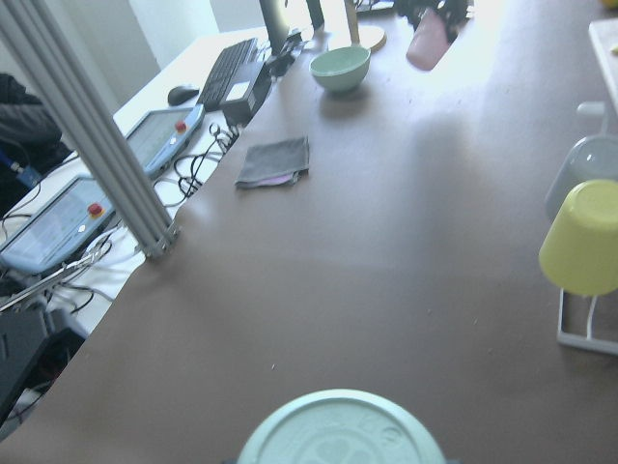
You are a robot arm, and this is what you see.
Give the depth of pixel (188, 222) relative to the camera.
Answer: 77.9 cm.
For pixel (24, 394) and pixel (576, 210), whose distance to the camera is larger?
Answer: Pixel (24, 394).
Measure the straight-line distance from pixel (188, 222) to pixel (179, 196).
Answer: 19.9 cm.
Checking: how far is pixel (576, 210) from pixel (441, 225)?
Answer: 25.7 cm.
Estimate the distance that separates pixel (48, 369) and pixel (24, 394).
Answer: 4.3 cm.
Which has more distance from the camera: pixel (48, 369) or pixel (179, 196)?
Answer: Pixel (179, 196).
